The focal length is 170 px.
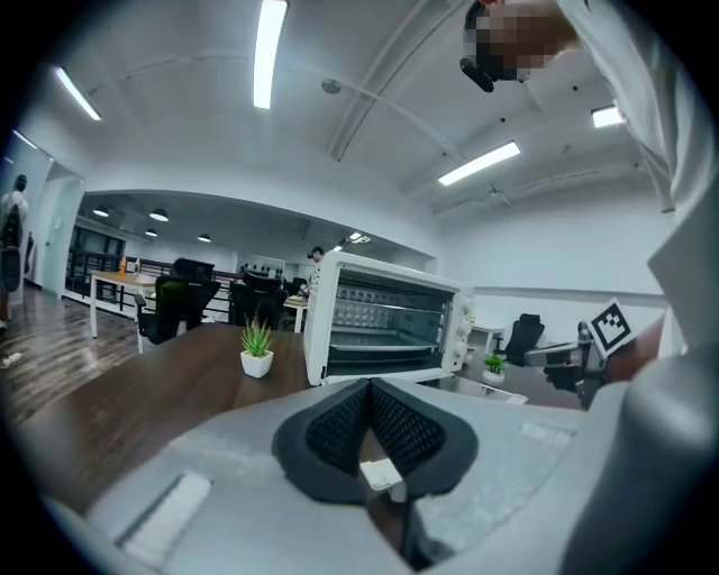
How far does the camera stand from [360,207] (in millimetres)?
2854

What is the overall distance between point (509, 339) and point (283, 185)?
4422mm

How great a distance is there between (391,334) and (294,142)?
3419mm

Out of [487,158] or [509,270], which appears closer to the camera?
[487,158]

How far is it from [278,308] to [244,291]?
385 millimetres

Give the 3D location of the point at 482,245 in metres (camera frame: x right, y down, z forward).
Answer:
(2.256, -0.868, 2.794)

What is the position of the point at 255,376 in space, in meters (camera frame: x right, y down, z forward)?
(-0.220, 0.175, 0.288)

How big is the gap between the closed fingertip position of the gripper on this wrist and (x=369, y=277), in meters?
0.258

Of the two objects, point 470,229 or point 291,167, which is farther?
point 470,229

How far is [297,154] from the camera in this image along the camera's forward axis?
2301mm

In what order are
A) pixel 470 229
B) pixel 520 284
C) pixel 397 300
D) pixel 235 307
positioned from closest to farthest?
1. pixel 397 300
2. pixel 235 307
3. pixel 520 284
4. pixel 470 229

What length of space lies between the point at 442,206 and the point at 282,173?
3152 millimetres

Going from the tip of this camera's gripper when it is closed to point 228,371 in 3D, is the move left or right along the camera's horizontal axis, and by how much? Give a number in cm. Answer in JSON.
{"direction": "left", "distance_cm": 29.1}

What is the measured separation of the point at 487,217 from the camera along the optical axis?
2.707 m

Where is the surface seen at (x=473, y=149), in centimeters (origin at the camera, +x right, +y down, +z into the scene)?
(158.7, -204.9, 177.6)

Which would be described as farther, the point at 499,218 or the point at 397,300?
the point at 499,218

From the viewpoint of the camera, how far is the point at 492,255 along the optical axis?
8.562ft

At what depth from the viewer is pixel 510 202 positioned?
7.282 ft

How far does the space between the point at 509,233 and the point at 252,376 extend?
11.937 feet

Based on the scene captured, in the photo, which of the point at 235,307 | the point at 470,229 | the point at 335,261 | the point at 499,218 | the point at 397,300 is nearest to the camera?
the point at 335,261

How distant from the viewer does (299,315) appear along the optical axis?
203.7 centimetres

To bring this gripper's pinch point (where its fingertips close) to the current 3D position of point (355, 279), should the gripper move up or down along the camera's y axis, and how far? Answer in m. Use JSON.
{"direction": "up", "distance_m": 0.079}

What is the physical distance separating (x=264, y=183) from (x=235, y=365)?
2.925m

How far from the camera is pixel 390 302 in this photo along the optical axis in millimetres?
615

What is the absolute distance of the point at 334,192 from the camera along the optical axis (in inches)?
104.33

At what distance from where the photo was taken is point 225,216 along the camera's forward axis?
3379mm

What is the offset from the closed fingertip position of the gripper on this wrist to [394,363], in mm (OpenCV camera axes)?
(72, 134, 304)
